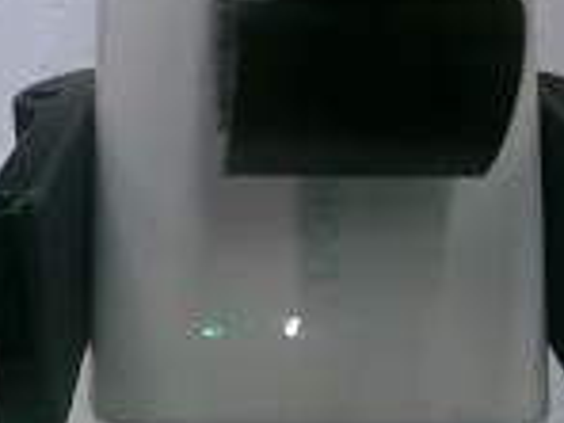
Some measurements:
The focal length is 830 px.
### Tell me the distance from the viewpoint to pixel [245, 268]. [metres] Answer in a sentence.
Looking through the camera, pixel [245, 268] is about 0.087 m away.

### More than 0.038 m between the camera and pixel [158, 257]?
yes

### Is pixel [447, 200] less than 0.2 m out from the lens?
yes

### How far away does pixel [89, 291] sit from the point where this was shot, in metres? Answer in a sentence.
Seen from the camera, pixel [89, 291] lies at a depth of 0.090 m.

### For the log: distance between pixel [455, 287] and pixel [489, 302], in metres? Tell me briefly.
Straight-line distance, pixel [455, 287] to pixel [489, 302]: 0.004 m.

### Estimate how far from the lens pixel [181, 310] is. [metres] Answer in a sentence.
From where the picture was taken, pixel [181, 310] is about 0.087 m away.

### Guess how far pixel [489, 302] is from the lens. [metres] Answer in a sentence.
The z-distance from the camera to pixel [489, 302] is 0.089 m.

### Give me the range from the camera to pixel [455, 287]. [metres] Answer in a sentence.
The depth at pixel [455, 287] is 0.089 m.

